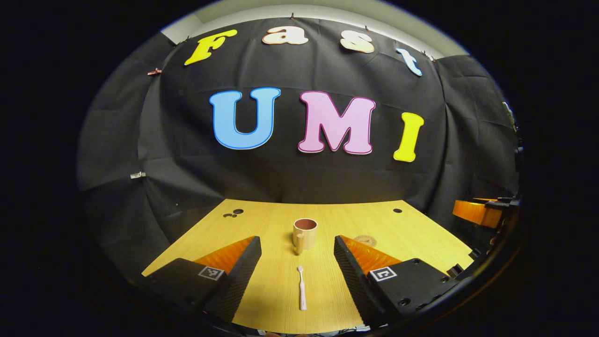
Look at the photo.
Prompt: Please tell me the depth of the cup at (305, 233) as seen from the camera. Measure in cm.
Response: About 41.4 centimeters

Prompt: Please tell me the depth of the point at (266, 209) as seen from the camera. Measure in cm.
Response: About 68.5 centimeters

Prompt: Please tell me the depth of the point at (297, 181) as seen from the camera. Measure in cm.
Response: About 69.2 centimeters

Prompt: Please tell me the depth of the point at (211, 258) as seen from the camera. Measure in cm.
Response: About 8.7 centimeters

